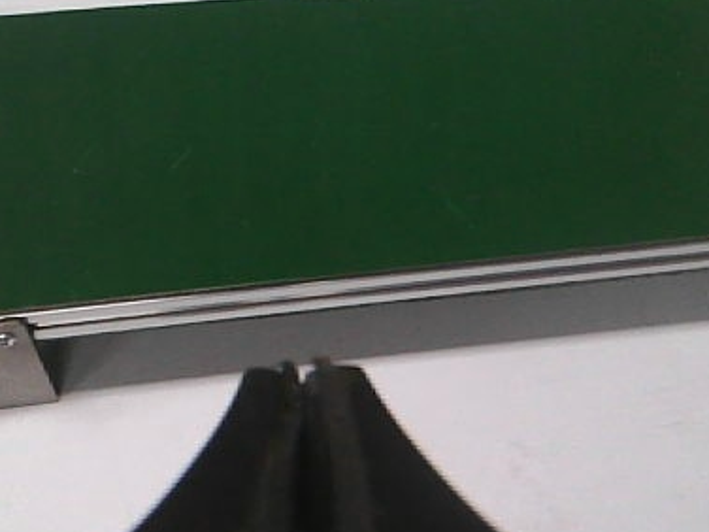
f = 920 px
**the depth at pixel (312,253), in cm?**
34.0 centimeters.

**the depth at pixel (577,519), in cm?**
37.0 centimeters.

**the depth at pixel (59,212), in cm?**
34.3 centimeters.

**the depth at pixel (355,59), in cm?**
39.1 centimeters.

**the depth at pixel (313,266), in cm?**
33.7 centimeters.

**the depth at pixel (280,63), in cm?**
38.8 centimeters.

